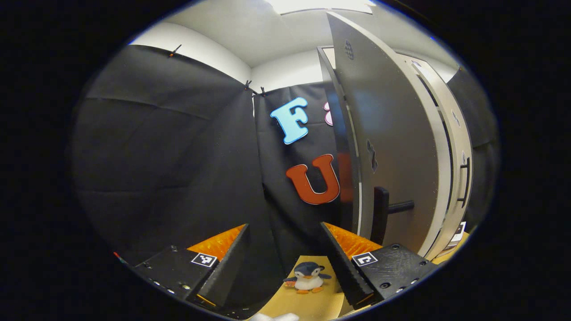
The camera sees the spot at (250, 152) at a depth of 0.870 metres.
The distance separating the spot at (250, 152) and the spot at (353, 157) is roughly 0.688 metres.
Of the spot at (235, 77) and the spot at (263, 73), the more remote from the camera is the spot at (263, 73).
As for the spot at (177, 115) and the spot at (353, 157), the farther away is the spot at (177, 115).
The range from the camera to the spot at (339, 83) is 0.317 metres.
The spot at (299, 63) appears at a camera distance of 1.179 metres.
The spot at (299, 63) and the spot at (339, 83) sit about 1.295 metres from each other.
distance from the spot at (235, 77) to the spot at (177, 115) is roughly 1.040 metres
